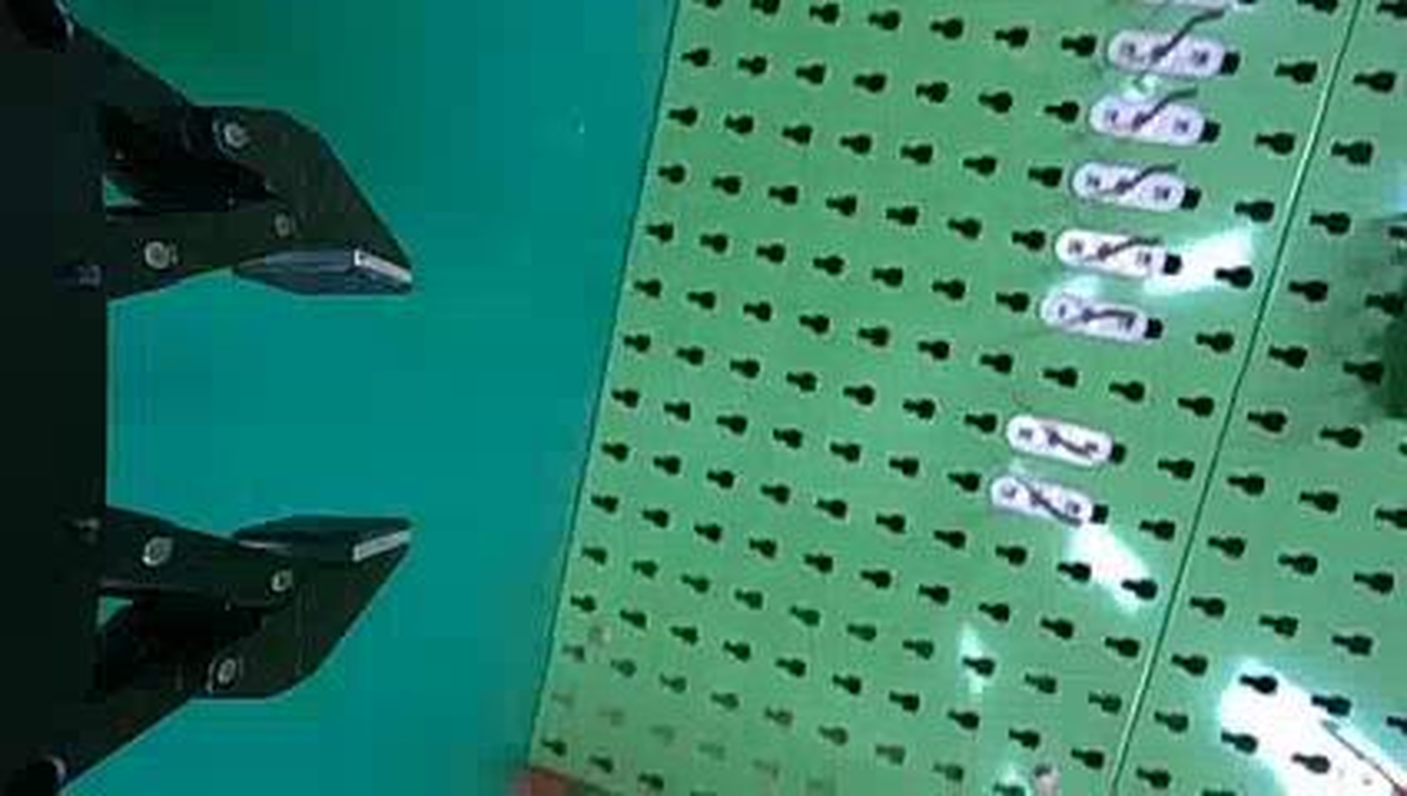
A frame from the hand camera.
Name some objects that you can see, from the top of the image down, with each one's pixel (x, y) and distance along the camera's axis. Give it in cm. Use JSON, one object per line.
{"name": "green metal pegboard", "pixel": [937, 323], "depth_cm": 58.0}
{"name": "green metal pegboard", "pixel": [1282, 661], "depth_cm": 54.2}

